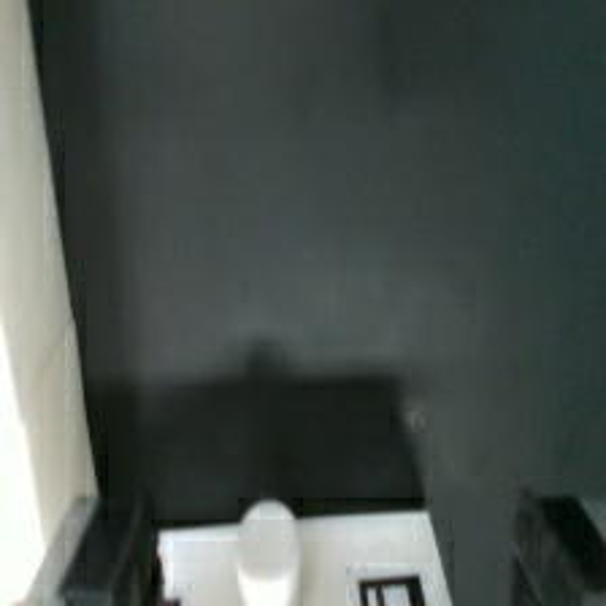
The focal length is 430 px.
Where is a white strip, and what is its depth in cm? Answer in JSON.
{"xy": [22, 271], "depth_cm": 10.5}
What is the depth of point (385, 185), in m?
0.122
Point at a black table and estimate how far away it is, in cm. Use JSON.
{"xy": [325, 244], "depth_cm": 12.6}
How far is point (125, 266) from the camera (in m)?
0.123
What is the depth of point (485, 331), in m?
0.137
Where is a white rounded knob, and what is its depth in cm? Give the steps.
Pixel: (266, 555)
Endpoints: (236, 553), (298, 553)
Apparent size = 298 - 236 = 62 px
Physical size ≈ 1.8 cm
Distance = focal length * physical size / apparent size = 430 * 1.8 / 62 = 12.5 cm
